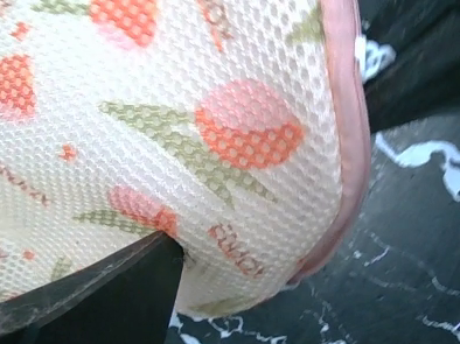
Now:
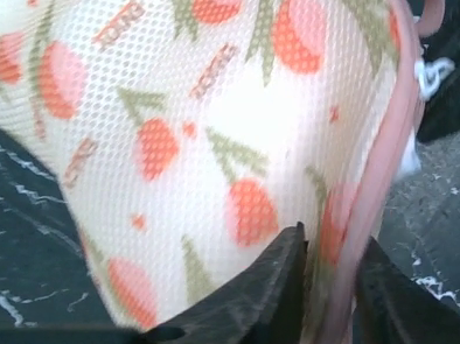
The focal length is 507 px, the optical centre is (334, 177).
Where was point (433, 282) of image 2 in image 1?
out of view
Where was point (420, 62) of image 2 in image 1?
moved
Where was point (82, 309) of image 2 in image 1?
out of view
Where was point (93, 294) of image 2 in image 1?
out of view
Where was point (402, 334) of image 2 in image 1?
on the gripper
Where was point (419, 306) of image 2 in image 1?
on the gripper
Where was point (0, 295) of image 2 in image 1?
out of view
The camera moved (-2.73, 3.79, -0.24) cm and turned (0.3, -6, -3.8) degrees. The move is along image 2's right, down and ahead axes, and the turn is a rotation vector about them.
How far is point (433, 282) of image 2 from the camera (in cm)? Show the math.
Same point in image 1: out of view, so can't triangulate
Estimated depth ≈ 28.1 cm
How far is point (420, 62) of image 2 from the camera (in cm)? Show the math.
Same point in image 1: it moved, so can't triangulate
Estimated depth ≈ 13.6 cm
